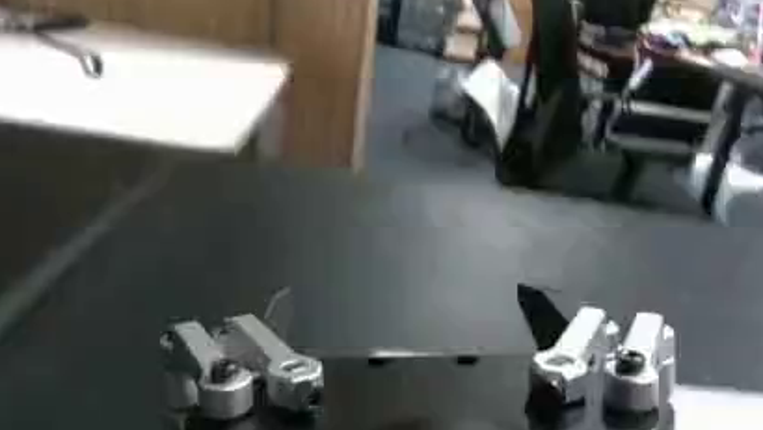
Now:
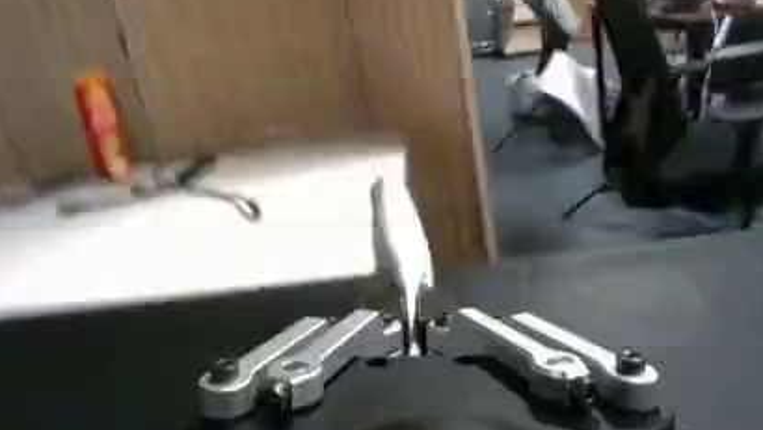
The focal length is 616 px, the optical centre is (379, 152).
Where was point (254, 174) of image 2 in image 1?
[119, 44]
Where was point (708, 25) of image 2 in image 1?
[629, 62]
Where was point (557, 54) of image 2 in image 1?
[489, 61]
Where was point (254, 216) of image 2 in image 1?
[94, 72]
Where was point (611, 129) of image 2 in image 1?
[512, 133]
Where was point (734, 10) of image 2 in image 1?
[656, 56]
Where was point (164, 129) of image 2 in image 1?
out of view
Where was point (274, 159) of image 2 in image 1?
[151, 40]
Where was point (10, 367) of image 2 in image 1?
out of view
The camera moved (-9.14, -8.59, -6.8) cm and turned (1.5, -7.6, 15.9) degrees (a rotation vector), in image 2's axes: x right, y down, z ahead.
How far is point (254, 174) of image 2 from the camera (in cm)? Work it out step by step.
Same point in image 1: (119, 44)
Lens distortion: small
Without the rotation = (119, 44) rotated by (-1.5, 7.6, -15.9) degrees = (194, 126)
Parallax in x = 194 - 254 = -60 px
Pixels from centre = 194 - 379 = -185 px
Depth = (focal length × move right - pixels from centre × move ahead) / parallax = (616 × (-9.14) - (-185) × (-6.8)) / (-60) = (-5630.24 - 1258) / (-60) = -6888.24 / (-60) = 114.8 cm
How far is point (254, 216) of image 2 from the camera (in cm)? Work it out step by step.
Same point in image 1: (94, 72)
Lens distortion: small
Without the rotation = (94, 72) rotated by (-1.5, 7.6, -15.9) degrees = (179, 158)
Parallax in x = 179 - 254 = -75 px
Pixels from centre = 179 - 379 = -200 px
Depth = (focal length × move right - pixels from centre × move ahead) / parallax = (616 × (-9.14) - (-200) × (-6.8)) / (-75) = (-5630.24 - 1360) / (-75) = -6990.24 / (-75) = 93.2 cm
